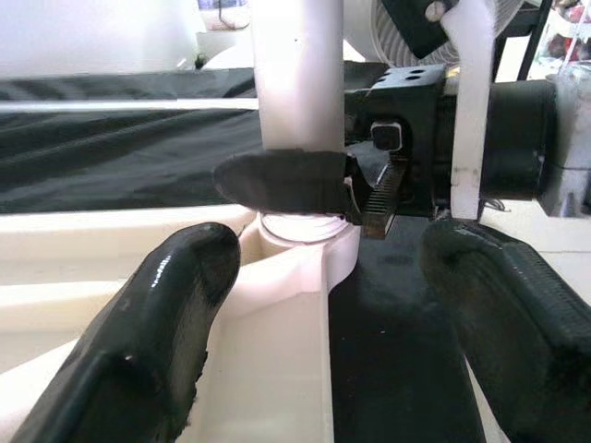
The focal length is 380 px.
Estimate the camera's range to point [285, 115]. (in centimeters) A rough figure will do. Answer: Maybe 15 cm.
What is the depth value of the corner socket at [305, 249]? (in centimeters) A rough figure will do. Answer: Roughly 20 cm.
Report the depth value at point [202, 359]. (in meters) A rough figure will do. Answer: Depth: 0.08 m.
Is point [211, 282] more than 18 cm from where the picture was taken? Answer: Nope
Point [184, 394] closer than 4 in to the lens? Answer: Yep
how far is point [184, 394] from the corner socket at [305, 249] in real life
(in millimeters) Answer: It's about 138 mm.
